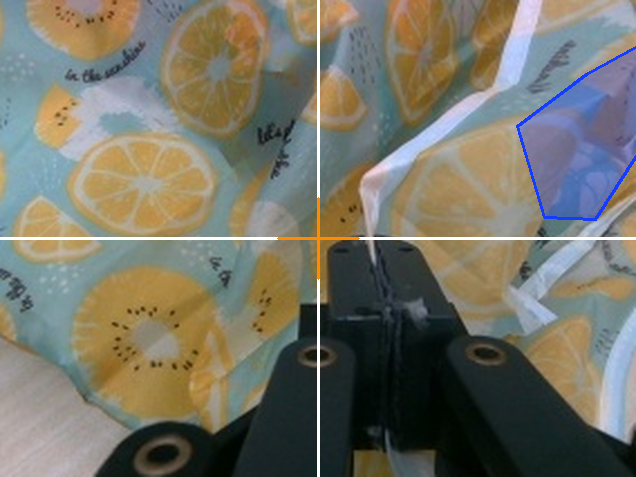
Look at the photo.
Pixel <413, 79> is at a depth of seventeen centimetres.
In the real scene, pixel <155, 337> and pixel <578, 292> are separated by sixteen centimetres, point to point.
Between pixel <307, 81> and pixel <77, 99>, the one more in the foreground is pixel <307, 81>.
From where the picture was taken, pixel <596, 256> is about nineteen centimetres away.
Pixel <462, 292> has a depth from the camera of fifteen centimetres.
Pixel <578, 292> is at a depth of nineteen centimetres.
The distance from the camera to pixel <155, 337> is fifteen centimetres.
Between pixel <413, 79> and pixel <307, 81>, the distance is four centimetres.
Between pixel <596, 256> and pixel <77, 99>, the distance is twenty-one centimetres.
